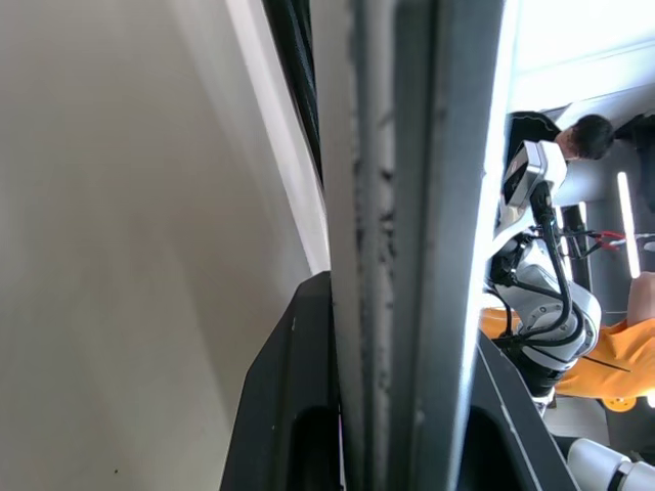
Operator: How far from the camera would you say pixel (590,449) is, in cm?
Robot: 38.0cm.
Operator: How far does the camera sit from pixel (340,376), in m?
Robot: 0.061m.
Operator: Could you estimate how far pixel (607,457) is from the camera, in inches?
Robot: 14.7in.
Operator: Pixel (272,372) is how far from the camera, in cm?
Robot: 6.5cm.
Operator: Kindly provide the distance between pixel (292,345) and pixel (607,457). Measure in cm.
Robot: 44.7cm.
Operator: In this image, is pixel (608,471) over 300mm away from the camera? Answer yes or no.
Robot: Yes.
